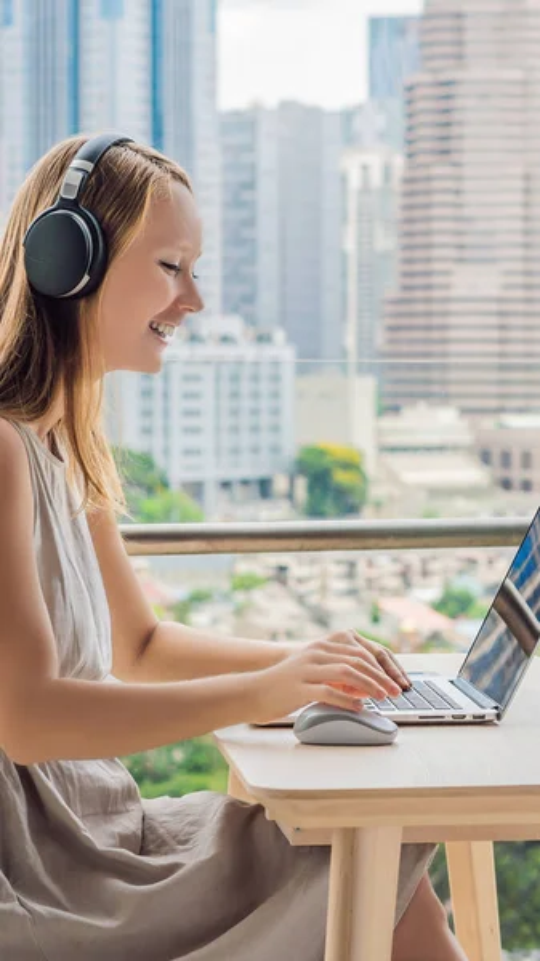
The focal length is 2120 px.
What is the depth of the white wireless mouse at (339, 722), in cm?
223.6
